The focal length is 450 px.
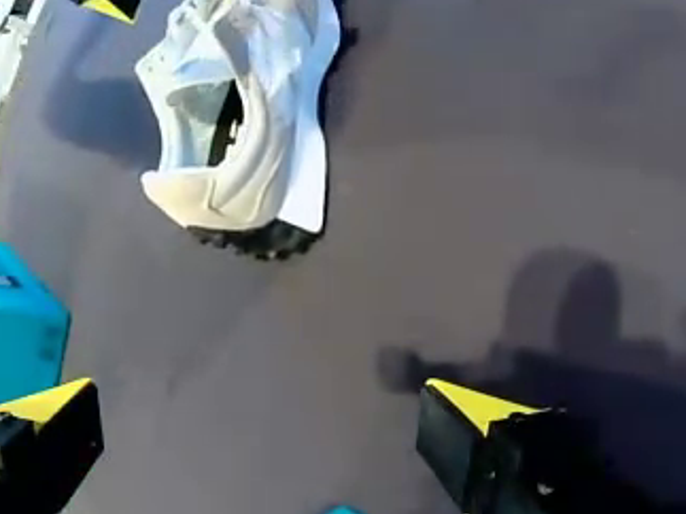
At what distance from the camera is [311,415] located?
307 millimetres

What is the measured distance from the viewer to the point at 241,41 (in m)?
0.265

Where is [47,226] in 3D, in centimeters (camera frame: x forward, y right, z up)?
(55.9, -43.3, 3.9)

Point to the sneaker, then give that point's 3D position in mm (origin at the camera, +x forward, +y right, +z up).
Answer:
[247, 105], at (266, -58, 96)

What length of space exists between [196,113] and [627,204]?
300mm

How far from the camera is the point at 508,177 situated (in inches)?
10.27

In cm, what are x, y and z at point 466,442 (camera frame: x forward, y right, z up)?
(9.2, 2.9, -4.1)

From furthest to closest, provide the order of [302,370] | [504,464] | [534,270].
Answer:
1. [302,370]
2. [534,270]
3. [504,464]

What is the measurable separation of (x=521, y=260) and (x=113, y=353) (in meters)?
0.407

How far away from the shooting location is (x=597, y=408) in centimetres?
21.7

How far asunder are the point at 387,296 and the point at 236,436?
169 millimetres

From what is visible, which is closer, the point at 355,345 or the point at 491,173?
the point at 491,173

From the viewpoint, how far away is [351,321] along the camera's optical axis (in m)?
0.302

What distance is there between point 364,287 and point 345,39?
19.8 cm

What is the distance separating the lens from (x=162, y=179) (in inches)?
9.98

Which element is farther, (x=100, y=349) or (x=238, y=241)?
(x=100, y=349)

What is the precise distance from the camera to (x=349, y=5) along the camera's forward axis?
13.16 inches

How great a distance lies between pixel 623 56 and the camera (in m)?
0.225
